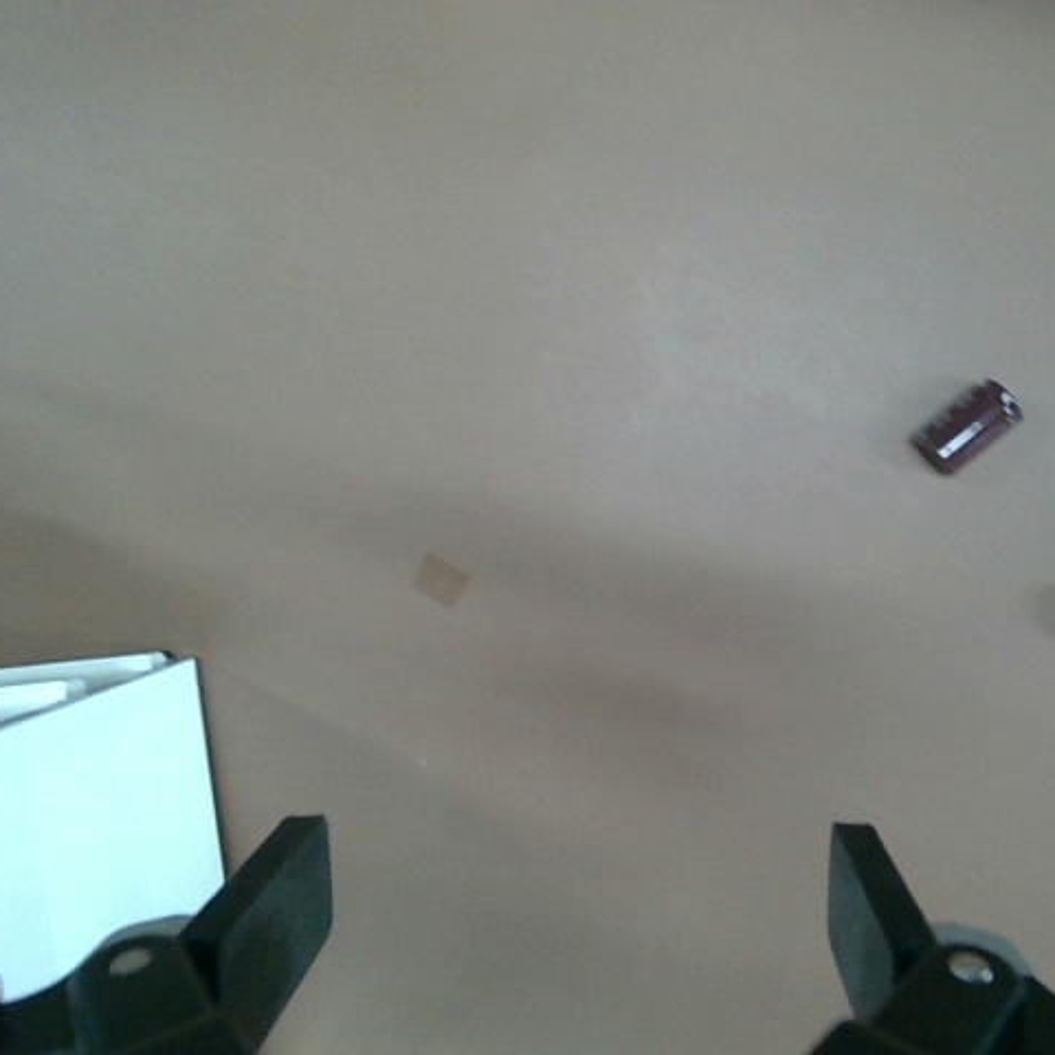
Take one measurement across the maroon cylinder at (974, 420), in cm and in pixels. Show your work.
Physical size ≈ 5.4 cm
Edge pixels: (929, 458), (1009, 393)
Size in the image = sqrt((1009 - 929)^2 + (458 - 393)^2) = 103 px
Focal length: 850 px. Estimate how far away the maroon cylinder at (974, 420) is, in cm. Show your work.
Depth = focal length * physical size / size in the image = 850 * 5.4 / 103 = 44.6 cm
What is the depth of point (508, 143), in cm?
48.9
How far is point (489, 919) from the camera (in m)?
0.540
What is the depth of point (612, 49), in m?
0.479
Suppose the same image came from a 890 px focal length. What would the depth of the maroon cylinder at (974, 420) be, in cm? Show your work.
Depth = focal length * physical size / size in the image = 890 * 5.4 / 103 = 46.7 cm
